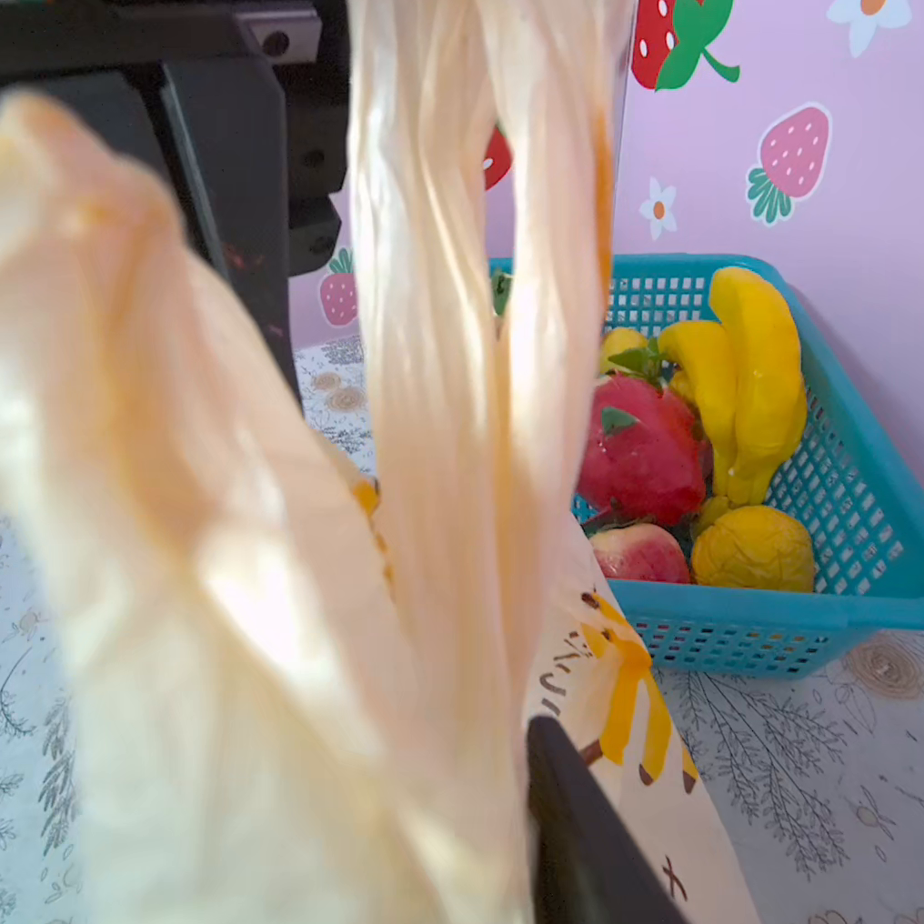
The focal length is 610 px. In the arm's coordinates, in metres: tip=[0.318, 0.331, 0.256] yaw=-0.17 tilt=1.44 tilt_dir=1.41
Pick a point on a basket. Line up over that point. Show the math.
Basket: at (895, 578)
Going straight down, the gripper lands: below the picture
Gap right in the picture ≈ 0.234 m
Gap up in the picture ≈ 0.153 m
Picture right, in the arm's axes = (cos(yaw), sin(yaw)) = (cos(-0.17), sin(-0.17)) = (0.986, -0.169)
Picture up, in the arm's axes = (-sin(yaw), cos(yaw)) = (0.169, 0.986)
Move = gap right · picture right + gap up · picture up = 0.234 · (0.986, -0.169) + 0.153 · (0.169, 0.986) = (0.257, 0.111) m
Goal = tip + move = (0.318, 0.331) + (0.257, 0.111) = (0.575, 0.442) m
Distance to move = √(0.257² + 0.111²) = 0.280 m
Lined up before moving (within 0.02 m)? 0.280 ≥ 0.02, so no
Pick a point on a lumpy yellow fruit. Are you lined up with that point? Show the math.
Lumpy yellow fruit: at (756, 548)
Going straight down, the gripper lands: below the picture
Gap right in the picture ≈ 0.187 m
Gap up in the picture ≈ 0.190 m
Picture right, in the arm's axes = (cos(yaw), sin(yaw)) = (cos(-0.17), sin(-0.17)) = (0.986, -0.169)
Picture up, in the arm's axes = (-sin(yaw), cos(yaw)) = (0.169, 0.986)
Move = gap right · picture right + gap up · picture up = 0.187 · (0.986, -0.169) + 0.190 · (0.169, 0.986) = (0.216, 0.156) m
Goal = tip + move = (0.318, 0.331) + (0.216, 0.156) = (0.534, 0.487) m
Distance to move = √(0.216² + 0.156²) = 0.266 m
Lined up (within 0.02 m)? 0.266 ≥ 0.02, so no
